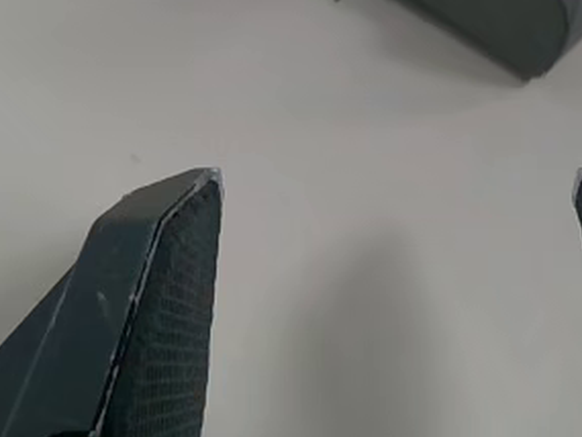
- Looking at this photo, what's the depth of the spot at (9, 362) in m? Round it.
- About 0.07 m.
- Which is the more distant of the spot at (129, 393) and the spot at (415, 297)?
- The spot at (415, 297).
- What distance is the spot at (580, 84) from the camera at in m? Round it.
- About 0.16 m.
